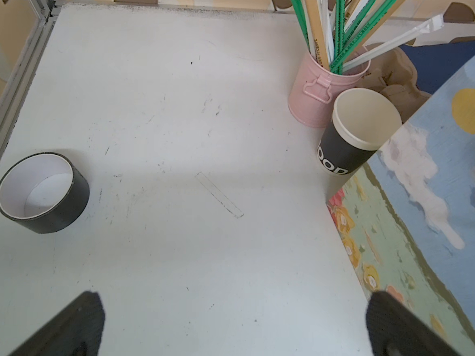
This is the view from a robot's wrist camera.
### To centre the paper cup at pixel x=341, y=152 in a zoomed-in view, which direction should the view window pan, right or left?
right

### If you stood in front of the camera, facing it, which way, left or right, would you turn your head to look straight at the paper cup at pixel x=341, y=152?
left

